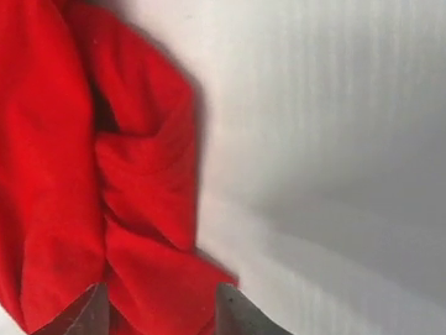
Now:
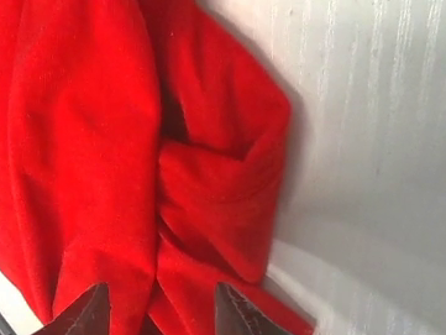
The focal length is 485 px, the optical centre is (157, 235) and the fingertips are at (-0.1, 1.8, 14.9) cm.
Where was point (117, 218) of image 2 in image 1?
[66, 205]
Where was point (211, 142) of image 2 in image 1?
[136, 129]
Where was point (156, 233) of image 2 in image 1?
[101, 216]
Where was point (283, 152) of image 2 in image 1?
[192, 131]
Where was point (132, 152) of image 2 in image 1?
[72, 145]
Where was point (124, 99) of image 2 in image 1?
[60, 100]
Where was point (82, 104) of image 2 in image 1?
[27, 108]
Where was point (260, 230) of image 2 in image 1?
[184, 202]
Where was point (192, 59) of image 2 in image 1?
[113, 62]
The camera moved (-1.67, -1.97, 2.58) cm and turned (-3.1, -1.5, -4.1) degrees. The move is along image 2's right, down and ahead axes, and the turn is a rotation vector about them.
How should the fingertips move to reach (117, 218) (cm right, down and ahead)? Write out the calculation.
Same point in image 1: (66, 205)
Lens distortion: small
Without the rotation = (66, 205) rotated by (3.1, 1.5, 4.1) degrees = (82, 173)
Parallax in y = 173 - 218 = -45 px
Pixels from centre = 173 - 235 = -62 px
Depth = (focal length * move down - pixels from centre * move ahead) / parallax = (485 * (-1.97) - (-62) * 2.58) / (-45) = (-955.45 - (-159.96)) / (-45) = -795.49 / (-45) = 17.7 cm
Right of the camera = (x - centre x) * depth / focal length = (117 - 157) * 17.7 / 485 = -1.5 cm
Down from the camera = (y - centre y) * depth / focal length = (218 - 235) * 17.7 / 485 = -0.6 cm
From the fingertips = (right, down, depth) - fingertips = (-1.5, -0.6, 17.7) - (-0.1, 1.8, 14.9) = (-1.4, -2.4, 2.8) cm
Between the fingers? no
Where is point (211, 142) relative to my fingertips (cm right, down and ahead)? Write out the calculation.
Same point in image 1: (136, 129)
Lens distortion: small
Without the rotation = (136, 129) rotated by (3.1, 1.5, 4.1) degrees = (157, 100)
Parallax in x = 157 - 211 = -54 px
Pixels from centre = 157 - 157 = 0 px
Depth = (focal length * move right - pixels from centre * move ahead) / parallax = (485 * (-1.67) - 0 * 2.58) / (-54) = (-809.95 - 0) / (-54) = -809.95 / (-54) = 15.0 cm
Right of the camera = (x - centre x) * depth / focal length = (211 - 157) * 15.0 / 485 = 1.7 cm
Down from the camera = (y - centre y) * depth / focal length = (142 - 235) * 15.0 / 485 = -2.9 cm
From the fingertips = (right, down, depth) - fingertips = (1.7, -2.9, 15.0) - (-0.1, 1.8, 14.9) = (1.8, -4.7, 0.1) cm
Between the fingers? no
